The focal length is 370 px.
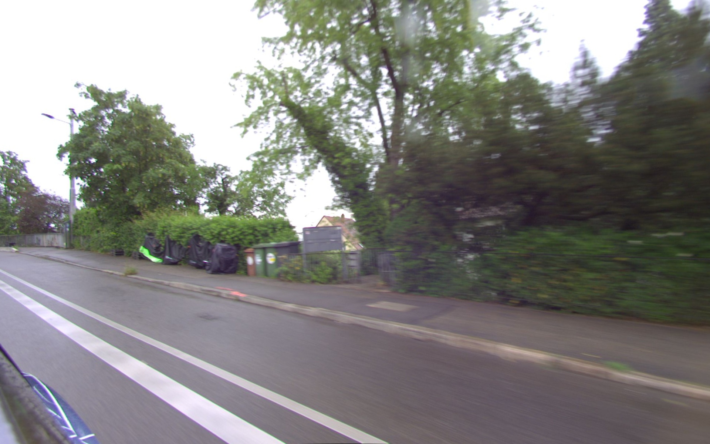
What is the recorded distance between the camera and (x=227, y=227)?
39.0 feet

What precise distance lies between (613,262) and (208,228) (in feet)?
36.3

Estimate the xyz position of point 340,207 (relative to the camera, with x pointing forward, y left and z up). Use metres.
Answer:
(13.73, 0.34, 0.50)

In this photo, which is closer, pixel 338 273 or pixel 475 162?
pixel 475 162

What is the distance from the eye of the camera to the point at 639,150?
15.6 feet

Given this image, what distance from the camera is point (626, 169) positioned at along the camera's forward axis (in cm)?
507

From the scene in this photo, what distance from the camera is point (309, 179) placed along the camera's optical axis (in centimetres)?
1291

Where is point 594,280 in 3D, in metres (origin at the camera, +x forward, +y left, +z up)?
(5.79, -3.84, -0.91)

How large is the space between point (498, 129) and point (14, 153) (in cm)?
5096

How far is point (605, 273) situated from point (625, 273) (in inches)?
9.8

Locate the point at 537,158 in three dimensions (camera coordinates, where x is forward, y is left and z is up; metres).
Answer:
(6.09, -3.10, 1.00)

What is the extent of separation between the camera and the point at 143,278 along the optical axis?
11.3m

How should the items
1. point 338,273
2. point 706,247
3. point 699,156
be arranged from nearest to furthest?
point 699,156 → point 706,247 → point 338,273

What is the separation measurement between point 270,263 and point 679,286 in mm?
8928

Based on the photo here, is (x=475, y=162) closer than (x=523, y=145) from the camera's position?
No

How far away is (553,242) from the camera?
6.18 meters

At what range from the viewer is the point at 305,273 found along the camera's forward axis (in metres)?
9.80

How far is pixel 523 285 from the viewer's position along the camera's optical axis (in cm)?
641

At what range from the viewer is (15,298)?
8230mm

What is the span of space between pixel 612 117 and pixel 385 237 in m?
8.96

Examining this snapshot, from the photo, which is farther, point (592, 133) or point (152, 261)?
point (152, 261)

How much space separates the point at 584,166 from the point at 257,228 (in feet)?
31.3

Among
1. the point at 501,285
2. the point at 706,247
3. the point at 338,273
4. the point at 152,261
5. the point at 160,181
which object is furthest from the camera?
the point at 160,181
